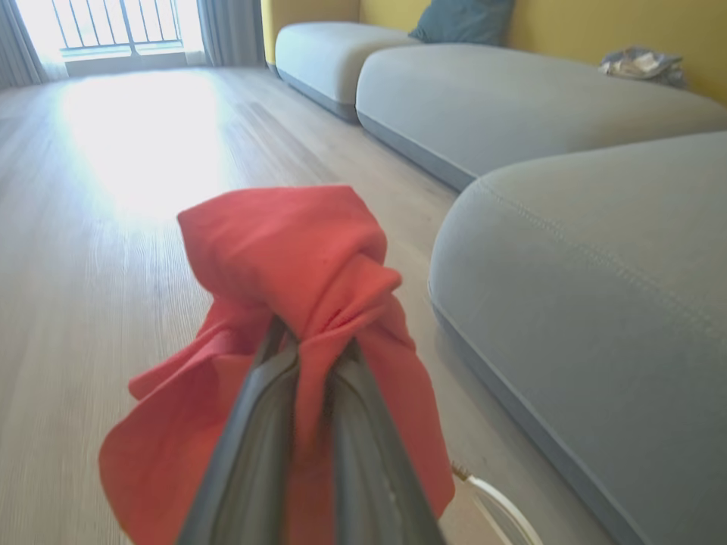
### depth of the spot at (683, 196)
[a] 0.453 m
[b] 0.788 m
a

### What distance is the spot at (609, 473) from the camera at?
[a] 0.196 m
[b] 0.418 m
b

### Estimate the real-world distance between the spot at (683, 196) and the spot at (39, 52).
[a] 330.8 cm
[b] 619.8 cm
a

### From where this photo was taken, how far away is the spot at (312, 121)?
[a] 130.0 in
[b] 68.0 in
b

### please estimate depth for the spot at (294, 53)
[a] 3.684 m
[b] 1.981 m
b

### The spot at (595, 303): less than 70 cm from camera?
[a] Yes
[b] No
a

